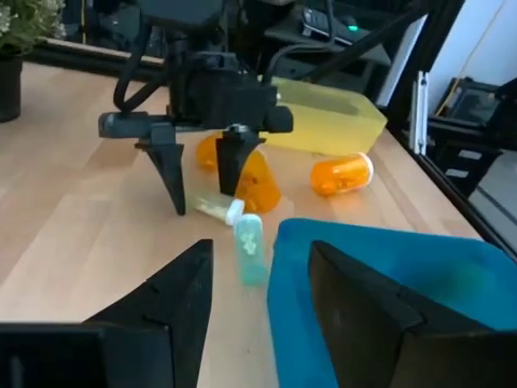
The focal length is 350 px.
Operator: Is the yellow bin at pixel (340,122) sitting left or right of the fingertips?
Robot: right
Operator: Is the blue tray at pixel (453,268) less than 10 centimetres from the gripper's fingertips? Yes or no?
Robot: no
Operator: How far should the end effector advance along its axis to be level with the yellow bin?
Robot: 40.2 centimetres
